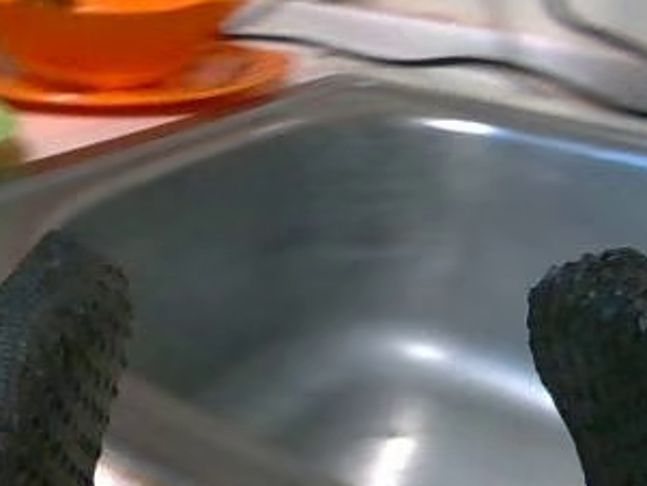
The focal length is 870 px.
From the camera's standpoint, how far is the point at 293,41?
2.131 feet

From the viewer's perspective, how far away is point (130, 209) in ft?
1.237

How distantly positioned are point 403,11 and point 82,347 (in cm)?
59.0

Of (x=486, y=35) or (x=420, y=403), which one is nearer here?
(x=420, y=403)

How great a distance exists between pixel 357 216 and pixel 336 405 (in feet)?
0.377

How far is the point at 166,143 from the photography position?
0.419 metres

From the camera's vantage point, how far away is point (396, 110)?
0.525 metres

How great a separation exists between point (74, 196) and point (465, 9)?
0.367m

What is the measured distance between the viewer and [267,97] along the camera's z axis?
50.7 centimetres

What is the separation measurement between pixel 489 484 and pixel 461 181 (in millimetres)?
176

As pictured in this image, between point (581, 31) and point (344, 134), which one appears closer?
point (344, 134)

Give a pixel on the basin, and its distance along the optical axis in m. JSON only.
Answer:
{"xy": [458, 332], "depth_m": 0.550}

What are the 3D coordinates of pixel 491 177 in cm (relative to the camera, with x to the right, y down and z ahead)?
(10.0, -4.0, 52.0)

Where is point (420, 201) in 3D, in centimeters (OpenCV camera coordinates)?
(5.9, -2.6, 53.0)

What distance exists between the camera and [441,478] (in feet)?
1.596

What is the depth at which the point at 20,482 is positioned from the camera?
66 millimetres

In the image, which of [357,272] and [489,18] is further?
[489,18]

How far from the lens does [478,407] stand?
535 mm
